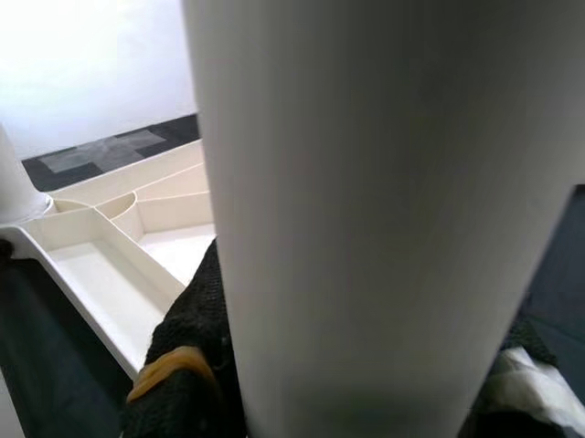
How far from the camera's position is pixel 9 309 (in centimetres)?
26.6

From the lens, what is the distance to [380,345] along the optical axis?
59mm

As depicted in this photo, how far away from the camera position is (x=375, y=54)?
41 mm

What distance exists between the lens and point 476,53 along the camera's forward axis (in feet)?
0.131

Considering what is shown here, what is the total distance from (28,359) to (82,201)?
0.158 metres

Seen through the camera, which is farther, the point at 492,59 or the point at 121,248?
the point at 121,248

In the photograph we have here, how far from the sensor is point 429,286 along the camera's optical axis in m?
0.053

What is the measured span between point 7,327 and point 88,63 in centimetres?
72.1

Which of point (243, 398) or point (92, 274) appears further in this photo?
point (92, 274)

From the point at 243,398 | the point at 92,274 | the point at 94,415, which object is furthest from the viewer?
the point at 92,274

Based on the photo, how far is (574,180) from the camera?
5.3 cm

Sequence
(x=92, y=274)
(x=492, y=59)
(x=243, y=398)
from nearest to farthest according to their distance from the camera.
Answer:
(x=492, y=59), (x=243, y=398), (x=92, y=274)

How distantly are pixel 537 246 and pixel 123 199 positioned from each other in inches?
13.00

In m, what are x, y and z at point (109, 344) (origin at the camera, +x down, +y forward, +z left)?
(0.080, 0.225, 0.115)

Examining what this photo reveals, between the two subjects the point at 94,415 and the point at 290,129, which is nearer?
the point at 290,129

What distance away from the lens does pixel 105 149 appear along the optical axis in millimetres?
527

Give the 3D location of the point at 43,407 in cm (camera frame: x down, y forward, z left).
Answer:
(11.0, 20.8, 14.4)

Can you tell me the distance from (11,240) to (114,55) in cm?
65.3

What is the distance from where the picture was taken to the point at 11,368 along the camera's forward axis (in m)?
0.231

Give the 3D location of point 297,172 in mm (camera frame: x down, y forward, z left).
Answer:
(-6, 48, 0)

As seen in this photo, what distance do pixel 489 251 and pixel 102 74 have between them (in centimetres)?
94.0

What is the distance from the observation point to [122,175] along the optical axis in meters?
0.365

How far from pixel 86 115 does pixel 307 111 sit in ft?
3.060
